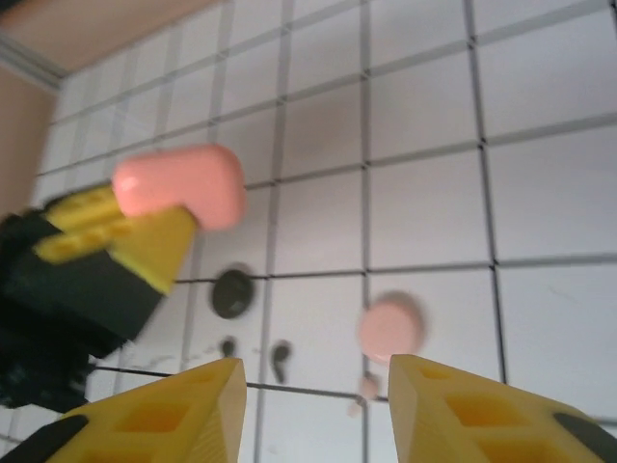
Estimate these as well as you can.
* **the spot at pixel (48,102) range from camera (cm):** 75.0
* **depth at the spot at pixel (364,373) (cm):** 30.3
* **true distance the spot at pixel (364,373) to the spot at pixel (48,102) (cm):** 80.9
* **closest to lens, the spot at pixel (467,183) or the spot at pixel (143,55):** spot at pixel (467,183)
